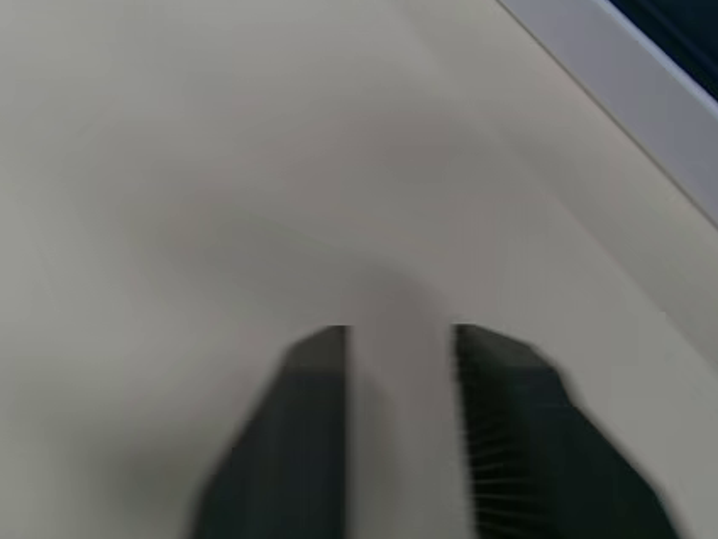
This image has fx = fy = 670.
Operator: Need depth of the point at [595, 146] from the camera. Roughly is fine.
Robot: The z-distance from the camera to the point at [595, 146] is 135 mm.
Operator: Estimate the distance between the camera and the point at [259, 183]. Roughly is fine.
Robot: The point at [259, 183] appears at a camera distance of 126 mm.
Operator: How far is it from the point at [561, 153] over to the point at [422, 50]? Roughly is fine.
Robot: The actual distance between the point at [561, 153] and the point at [422, 50] is close to 37 mm.
Operator: How far is the point at [432, 107] from where the picture was taken? Roughly is fine.
Robot: From where the picture was taken, the point at [432, 107] is about 138 mm away.
Operator: Estimate the distance between the camera and the point at [684, 280]. Roughly is fine.
Robot: The camera is separated from the point at [684, 280] by 124 mm.
Operator: Is it the point at [705, 375] or the point at [422, 50] that's closer to the camera?
Robot: Of the point at [705, 375] and the point at [422, 50], the one in front from the camera's view is the point at [705, 375].
Operator: distance camera the point at [561, 153]
Roughly is fine.
Robot: The depth at the point at [561, 153] is 134 mm.
